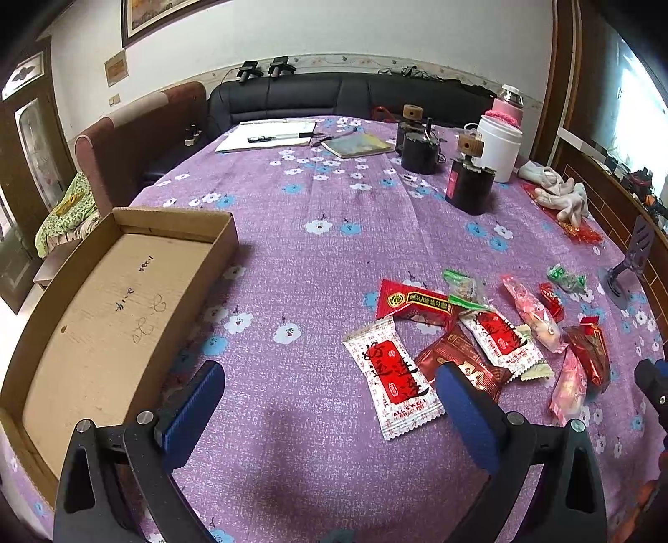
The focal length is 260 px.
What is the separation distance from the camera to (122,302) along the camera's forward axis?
184 mm

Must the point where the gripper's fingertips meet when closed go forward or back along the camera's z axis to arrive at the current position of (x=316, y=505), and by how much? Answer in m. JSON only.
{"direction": "back", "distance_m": 0.027}

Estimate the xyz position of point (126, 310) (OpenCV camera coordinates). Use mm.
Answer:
(-185, 21, 178)

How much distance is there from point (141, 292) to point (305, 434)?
0.625 ft

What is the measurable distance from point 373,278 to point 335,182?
0.168m

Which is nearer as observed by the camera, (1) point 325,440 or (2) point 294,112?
(1) point 325,440

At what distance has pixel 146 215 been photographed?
0.226 meters

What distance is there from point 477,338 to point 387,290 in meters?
0.079

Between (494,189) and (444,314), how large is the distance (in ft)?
0.835

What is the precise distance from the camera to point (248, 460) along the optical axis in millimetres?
120

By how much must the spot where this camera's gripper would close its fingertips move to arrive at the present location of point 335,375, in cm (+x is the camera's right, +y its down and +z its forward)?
(0.4, 2.2, 2.8)

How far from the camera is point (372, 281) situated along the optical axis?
209 millimetres

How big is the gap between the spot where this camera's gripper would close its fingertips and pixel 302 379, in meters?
0.039

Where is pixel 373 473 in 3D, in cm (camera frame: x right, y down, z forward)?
(2.5, 10.6, 11.6)

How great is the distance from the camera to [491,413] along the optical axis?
0.068 metres

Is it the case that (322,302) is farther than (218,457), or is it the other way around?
(322,302)

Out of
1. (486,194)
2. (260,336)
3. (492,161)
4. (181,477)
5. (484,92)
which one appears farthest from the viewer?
(484,92)

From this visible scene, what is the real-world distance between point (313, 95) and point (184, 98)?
82.1 cm

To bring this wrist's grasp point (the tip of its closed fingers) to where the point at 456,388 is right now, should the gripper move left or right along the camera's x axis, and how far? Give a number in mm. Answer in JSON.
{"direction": "right", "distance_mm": 51}

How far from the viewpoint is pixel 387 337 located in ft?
0.536

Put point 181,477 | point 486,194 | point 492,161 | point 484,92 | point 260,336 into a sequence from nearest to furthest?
point 181,477, point 260,336, point 486,194, point 492,161, point 484,92

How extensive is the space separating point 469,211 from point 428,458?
0.270m

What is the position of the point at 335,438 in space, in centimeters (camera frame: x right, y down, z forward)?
(0.3, 8.8, 13.2)

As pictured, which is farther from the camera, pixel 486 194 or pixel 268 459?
pixel 486 194

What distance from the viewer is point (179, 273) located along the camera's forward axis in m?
0.209

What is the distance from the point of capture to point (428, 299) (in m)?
0.177

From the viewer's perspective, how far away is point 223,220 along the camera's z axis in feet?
0.698
